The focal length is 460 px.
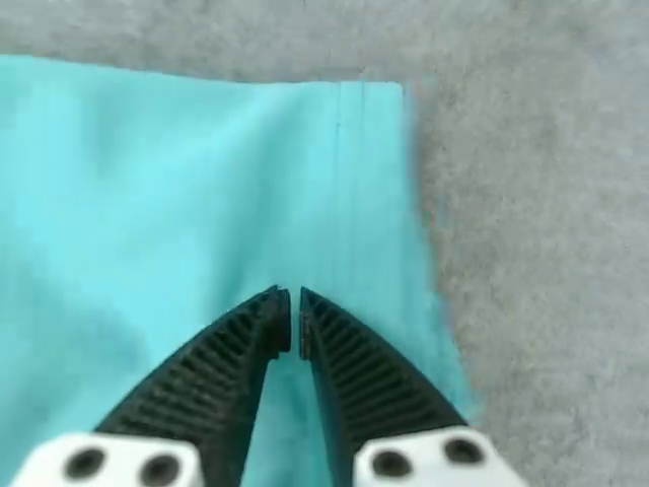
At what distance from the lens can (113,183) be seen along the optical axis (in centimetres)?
12.7

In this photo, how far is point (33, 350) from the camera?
0.131m

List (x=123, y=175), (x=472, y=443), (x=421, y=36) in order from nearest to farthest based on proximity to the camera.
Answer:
(x=472, y=443), (x=123, y=175), (x=421, y=36)

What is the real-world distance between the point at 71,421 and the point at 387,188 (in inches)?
4.52

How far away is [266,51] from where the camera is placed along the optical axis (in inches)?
6.01

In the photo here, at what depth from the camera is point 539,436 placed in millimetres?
191

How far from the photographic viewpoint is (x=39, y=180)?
0.410 feet

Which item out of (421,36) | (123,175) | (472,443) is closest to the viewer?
(472,443)

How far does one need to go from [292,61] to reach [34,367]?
4.81 inches

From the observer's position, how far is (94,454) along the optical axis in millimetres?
74

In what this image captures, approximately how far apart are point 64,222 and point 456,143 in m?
0.131

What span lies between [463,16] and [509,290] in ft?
0.339

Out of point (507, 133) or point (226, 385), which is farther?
point (507, 133)

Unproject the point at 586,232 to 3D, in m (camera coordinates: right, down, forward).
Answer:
(0.107, -0.002, 0.185)

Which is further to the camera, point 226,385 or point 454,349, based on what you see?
point 454,349

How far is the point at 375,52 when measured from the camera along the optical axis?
16.0 centimetres

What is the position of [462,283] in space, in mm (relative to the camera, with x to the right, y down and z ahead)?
(55, 18, 177)

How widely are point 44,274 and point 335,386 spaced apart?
89mm

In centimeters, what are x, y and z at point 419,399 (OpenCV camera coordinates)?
(2.0, 3.2, 9.1)

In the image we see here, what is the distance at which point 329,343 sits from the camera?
0.359 ft

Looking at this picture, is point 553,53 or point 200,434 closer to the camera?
point 200,434

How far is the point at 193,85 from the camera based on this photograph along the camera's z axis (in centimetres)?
12.7
